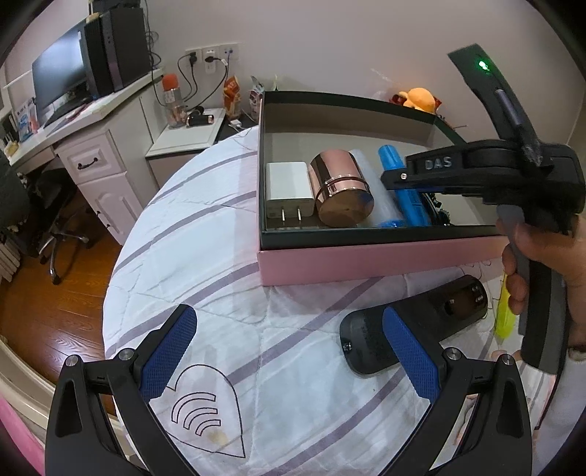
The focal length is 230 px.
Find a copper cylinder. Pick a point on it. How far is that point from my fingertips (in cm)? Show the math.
Where the fingertips would meet: at (287, 300), depth ≈ 13.1 cm
Copper cylinder: at (344, 200), depth ≈ 16.0 cm
Forward = object depth - fingertip depth = 16.0 - 13.1 = 2.9 cm
Right of the fingertips ≈ 4.2 cm
Down from the fingertips ≈ -6.4 cm
Distance = sqrt(forward^2 + right^2 + down^2) = sqrt(2.9^2 + 4.2^2 + (-6.4)^2) = 8.2 cm
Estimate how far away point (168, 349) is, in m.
0.077
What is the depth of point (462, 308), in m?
0.138
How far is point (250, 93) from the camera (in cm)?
86.1
